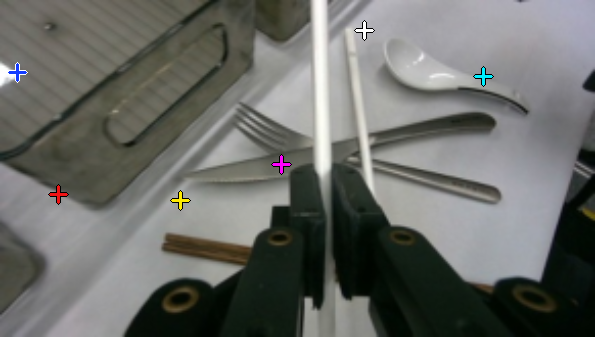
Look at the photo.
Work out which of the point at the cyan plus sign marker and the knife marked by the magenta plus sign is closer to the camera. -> knife marked by the magenta plus sign
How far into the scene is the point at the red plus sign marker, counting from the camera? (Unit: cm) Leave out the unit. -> 17.6
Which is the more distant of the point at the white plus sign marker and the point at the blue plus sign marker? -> point at the white plus sign marker
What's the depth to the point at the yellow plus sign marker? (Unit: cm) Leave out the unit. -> 18.5
